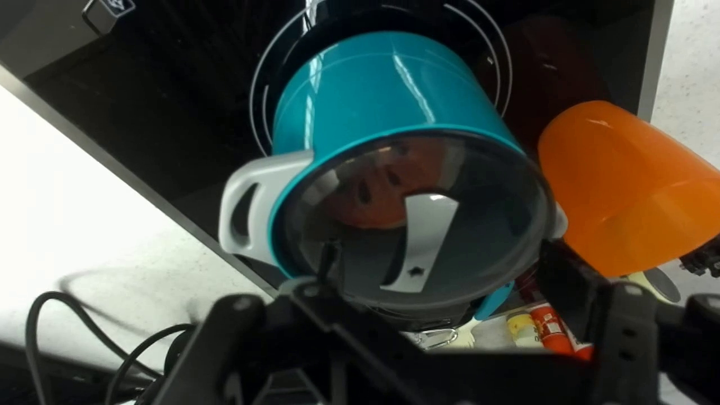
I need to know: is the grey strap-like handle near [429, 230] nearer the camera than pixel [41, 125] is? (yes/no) yes
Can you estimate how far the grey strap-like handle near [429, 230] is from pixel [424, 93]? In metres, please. ~0.05 m
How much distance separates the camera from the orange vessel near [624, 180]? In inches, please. ~7 in
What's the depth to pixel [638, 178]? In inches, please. ~7 in
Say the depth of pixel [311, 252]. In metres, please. ~0.17 m
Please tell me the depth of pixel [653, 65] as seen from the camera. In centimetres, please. ~23 cm
